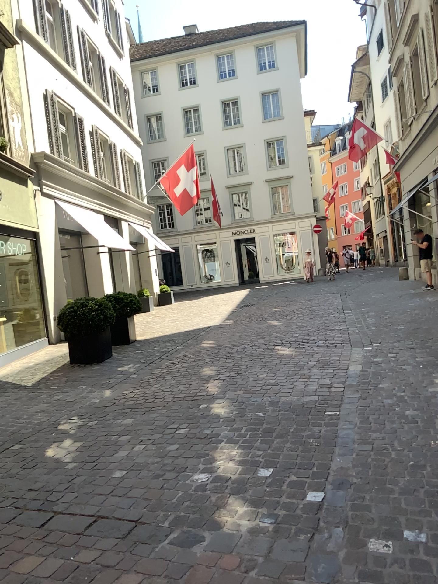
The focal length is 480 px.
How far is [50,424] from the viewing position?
4.47 metres

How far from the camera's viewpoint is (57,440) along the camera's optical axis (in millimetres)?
3984

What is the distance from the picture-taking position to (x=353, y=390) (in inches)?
172

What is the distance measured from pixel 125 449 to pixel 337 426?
1566mm

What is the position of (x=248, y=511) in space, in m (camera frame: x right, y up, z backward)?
(0.15, -1.13, -2.48)

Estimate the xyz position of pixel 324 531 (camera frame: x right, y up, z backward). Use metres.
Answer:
(0.48, -1.12, -2.24)

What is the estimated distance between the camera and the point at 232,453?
3.23 metres

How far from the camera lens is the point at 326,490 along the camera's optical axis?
2.61 meters

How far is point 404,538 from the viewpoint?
84.1 inches

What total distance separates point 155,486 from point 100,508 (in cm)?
34

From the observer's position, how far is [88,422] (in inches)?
172

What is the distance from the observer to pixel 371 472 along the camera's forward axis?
9.09 ft

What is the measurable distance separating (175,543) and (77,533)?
549 millimetres

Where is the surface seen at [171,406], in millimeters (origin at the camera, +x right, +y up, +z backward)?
(-457, -1084, -4516)

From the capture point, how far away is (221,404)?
441 cm
